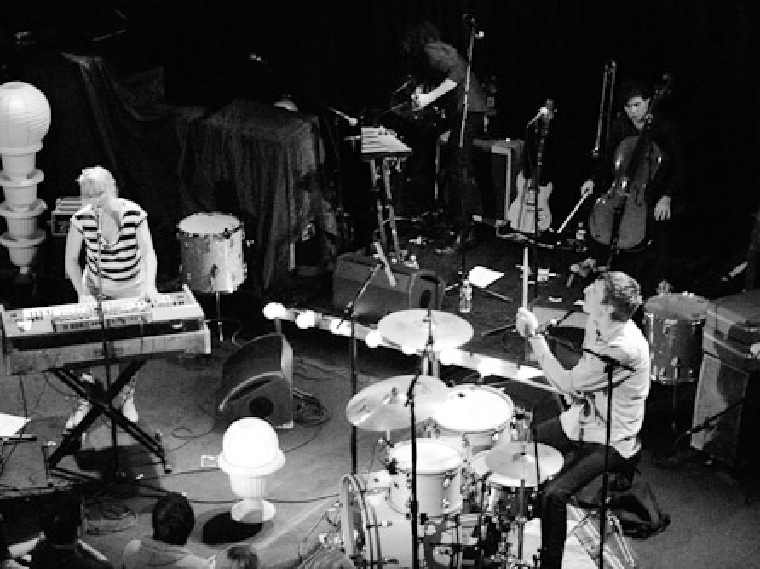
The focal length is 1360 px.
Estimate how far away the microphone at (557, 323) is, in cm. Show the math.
Edge pixels: (534, 333), (573, 314)
Physical size across the view ≈ 22.9 cm
Apparent size = √((573 − 534)² + (333 − 314)²) = 43 px
Depth = focal length × physical size / apparent size = 1360 × 22.9 / 43 = 724.3 cm
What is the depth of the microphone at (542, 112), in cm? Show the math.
Edge pixels: (552, 98), (527, 128)
Physical size across the view ≈ 26.4 cm
Apparent size = √((552 − 527)² + (128 − 98)²) = 39 px
Depth = focal length × physical size / apparent size = 1360 × 26.4 / 39 = 920.6 cm
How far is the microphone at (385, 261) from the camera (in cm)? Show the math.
Edge pixels: (374, 241), (395, 287)
Physical size across the view ≈ 35.4 cm
Apparent size = √((395 − 374)² + (287 − 241)²) = 51 px
Depth = focal length × physical size / apparent size = 1360 × 35.4 / 51 = 944.0 cm
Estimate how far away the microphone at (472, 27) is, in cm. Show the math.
Edge pixels: (464, 13), (482, 40)
Physical size across the view ≈ 23.7 cm
Apparent size = √((482 − 464)² + (40 − 13)²) = 32 px
Depth = focal length × physical size / apparent size = 1360 × 23.7 / 32 = 1007.2 cm
